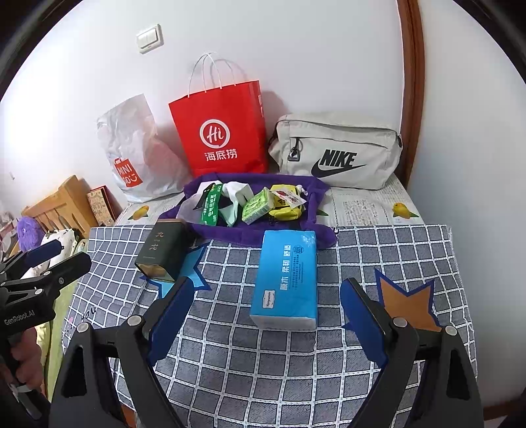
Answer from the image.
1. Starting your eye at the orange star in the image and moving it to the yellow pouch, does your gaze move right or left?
left
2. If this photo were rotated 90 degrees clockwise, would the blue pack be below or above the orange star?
above
